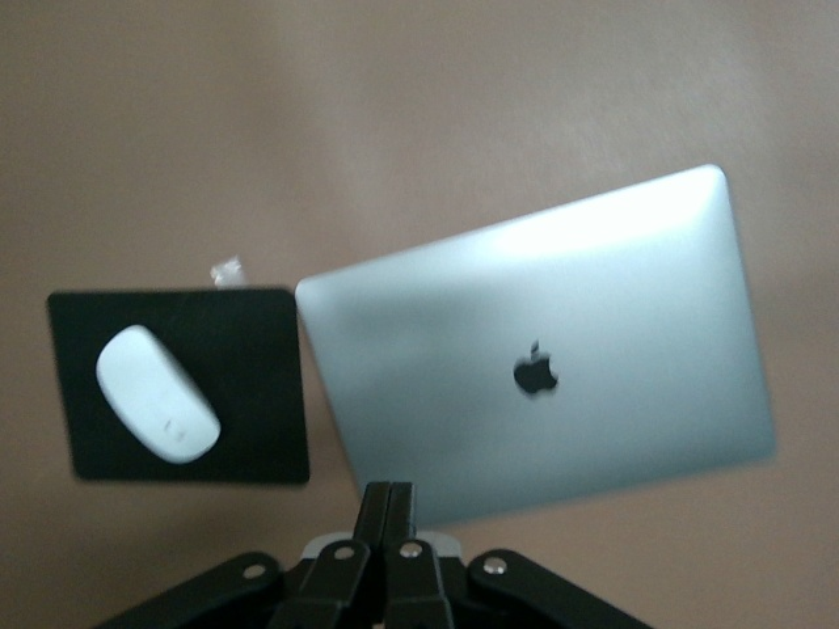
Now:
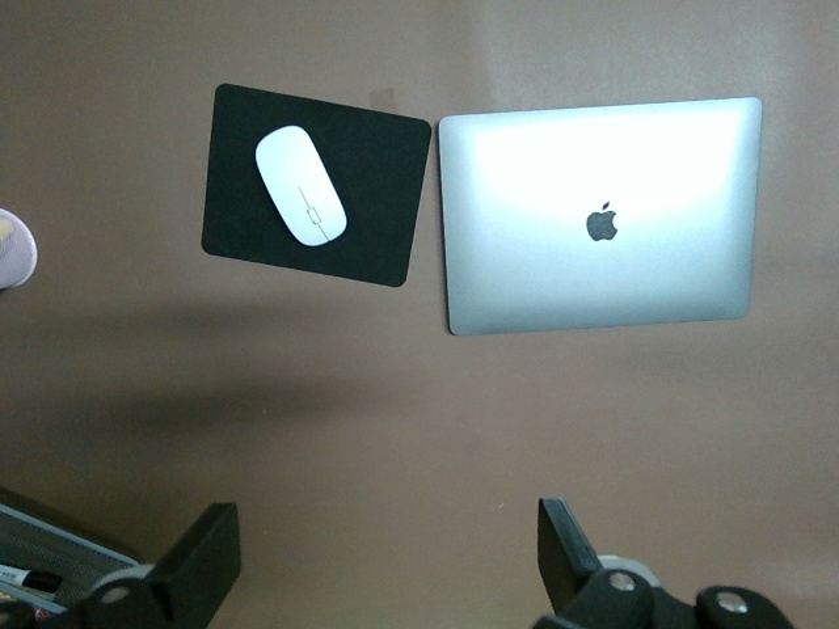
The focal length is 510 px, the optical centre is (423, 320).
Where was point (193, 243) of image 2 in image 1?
[65, 473]
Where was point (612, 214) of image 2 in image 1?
[546, 356]
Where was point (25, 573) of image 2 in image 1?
out of view
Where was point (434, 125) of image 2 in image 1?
[294, 291]
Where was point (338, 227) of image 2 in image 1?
[209, 435]
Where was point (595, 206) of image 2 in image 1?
[521, 350]
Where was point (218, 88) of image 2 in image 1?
[48, 299]
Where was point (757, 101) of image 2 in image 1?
[715, 170]
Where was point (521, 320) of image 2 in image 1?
[461, 506]
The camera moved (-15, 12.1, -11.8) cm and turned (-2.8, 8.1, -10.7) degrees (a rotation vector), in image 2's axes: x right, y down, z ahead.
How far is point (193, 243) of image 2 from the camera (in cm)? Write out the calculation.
Match in image 1: (65, 473)
Lens distortion: small
Without the rotation = (65, 473) rotated by (2.8, -8.1, 10.7) degrees = (-74, 380)
Disparity in x = -74 − 193 = -267 px
Pixels from centre = -74 − 423 = -497 px
Depth = (focal length × move right − pixels from centre × move ahead) ÷ disparity = (510 × (-15) − (-497) × (-11.8)) ÷ (-267) = (-7650 − 5864.6) ÷ (-267) = -13514.6 ÷ (-267) = 50.6 cm
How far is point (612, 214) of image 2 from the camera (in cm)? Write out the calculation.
Match in image 1: (546, 356)
Lens distortion: small
Without the rotation = (546, 356) rotated by (2.8, -8.1, 10.7) degrees = (466, 346)
Disparity in x = 466 − 612 = -146 px
Pixels from centre = 466 − 423 = 43 px
Depth = (focal length × move right − pixels from centre × move ahead) ÷ disparity = (510 × (-15) − 43 × (-11.8)) ÷ (-146) = (-7650 − (-507.4)) ÷ (-146) = -7142.6 ÷ (-146) = 48.9 cm
